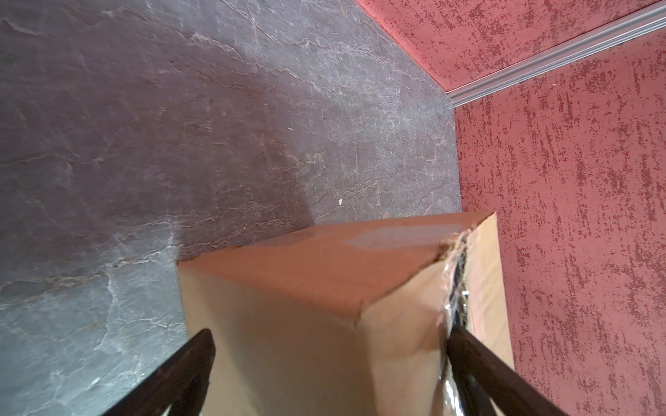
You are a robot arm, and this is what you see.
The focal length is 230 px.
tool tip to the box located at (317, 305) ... 4.3 cm
